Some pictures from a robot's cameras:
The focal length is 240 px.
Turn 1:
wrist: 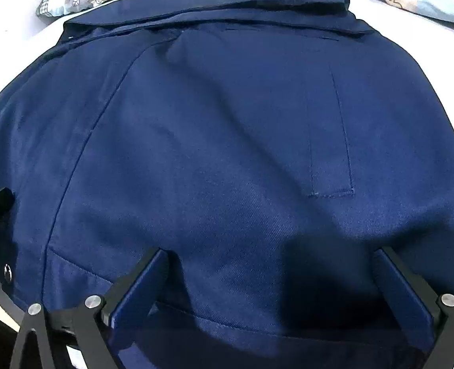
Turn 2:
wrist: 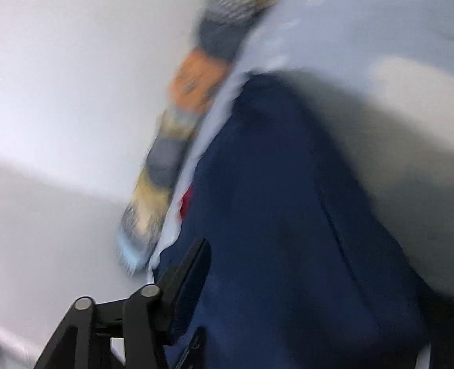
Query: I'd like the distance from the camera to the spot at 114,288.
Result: About 103.6 cm.
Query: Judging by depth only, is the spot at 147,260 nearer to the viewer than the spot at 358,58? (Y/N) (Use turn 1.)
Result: Y.
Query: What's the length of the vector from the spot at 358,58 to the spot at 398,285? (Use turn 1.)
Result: Best guess: 18.7 cm.
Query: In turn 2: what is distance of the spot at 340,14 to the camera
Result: About 18.2 cm.
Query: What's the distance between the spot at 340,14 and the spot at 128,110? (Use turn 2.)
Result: Looks like 117.3 cm.
